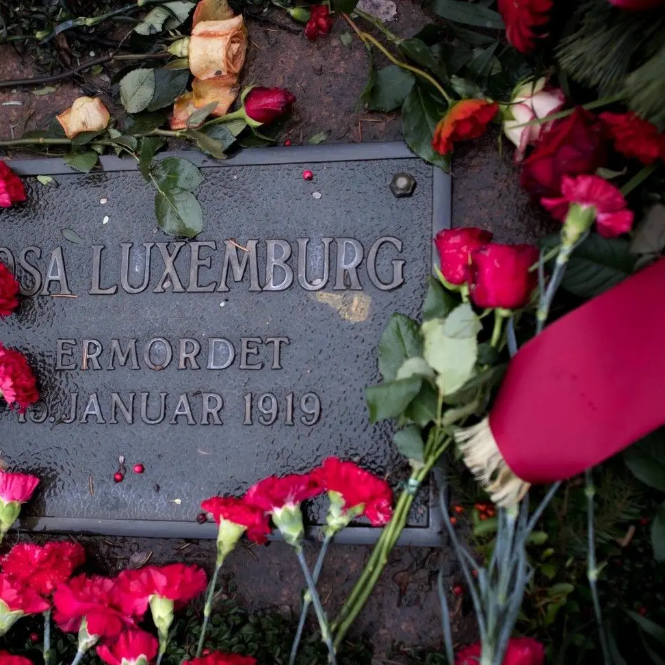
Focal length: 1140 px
Jaw opening for the orange-tinged rose at [217, 47] (cm)?
5.8 cm
